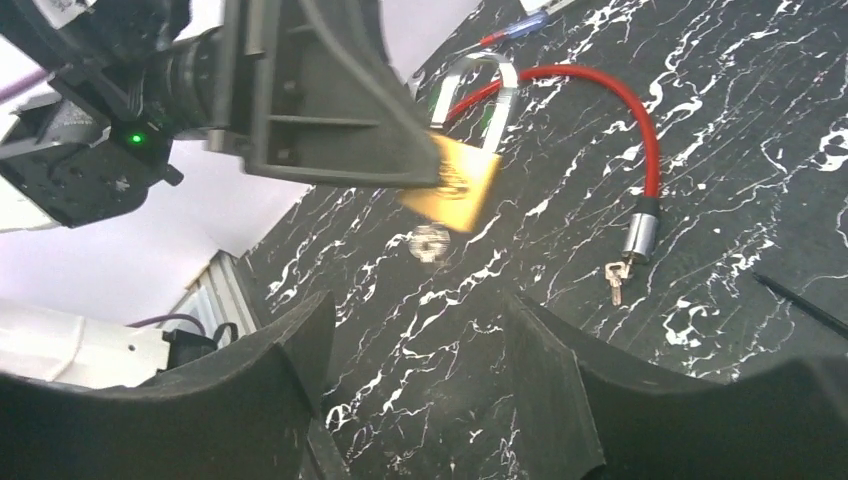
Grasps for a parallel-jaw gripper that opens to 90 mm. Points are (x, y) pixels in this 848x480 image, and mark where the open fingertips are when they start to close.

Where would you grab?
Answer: [[488, 110], [537, 88]]

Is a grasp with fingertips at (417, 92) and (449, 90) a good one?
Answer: No

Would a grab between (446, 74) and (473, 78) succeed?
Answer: Yes

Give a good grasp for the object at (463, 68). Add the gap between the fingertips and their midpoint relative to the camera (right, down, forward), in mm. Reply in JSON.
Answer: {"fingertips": [[435, 93], [467, 94]], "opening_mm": 64, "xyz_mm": [40, -227, 652]}

